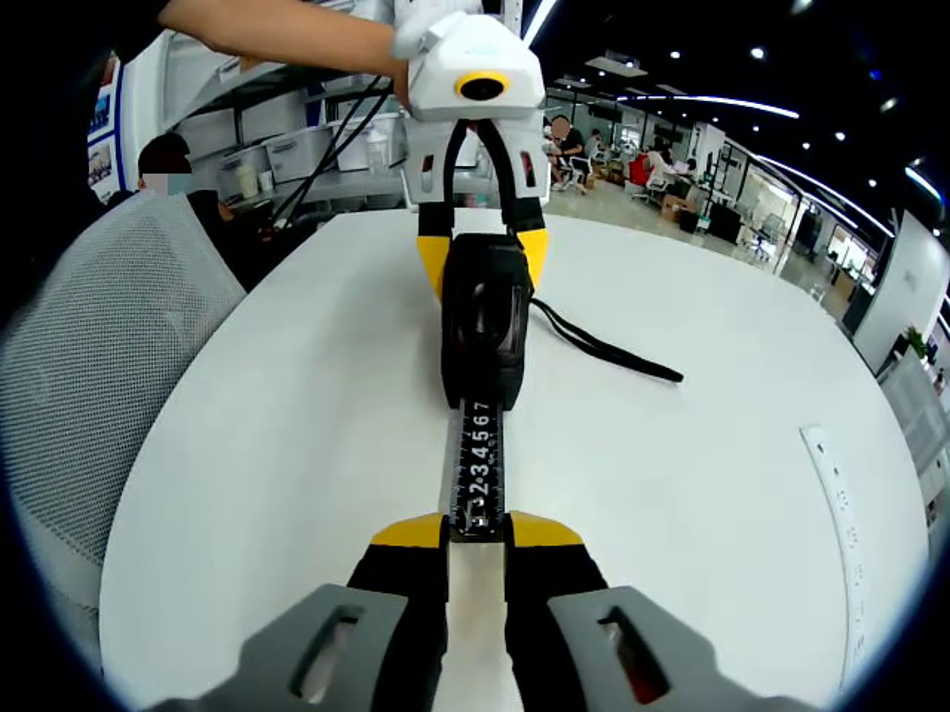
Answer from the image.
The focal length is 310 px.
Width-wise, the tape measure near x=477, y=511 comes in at 2.1 cm.
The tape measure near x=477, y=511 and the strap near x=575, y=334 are 16.3 cm apart.
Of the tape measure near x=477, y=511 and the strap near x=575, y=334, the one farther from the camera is the strap.
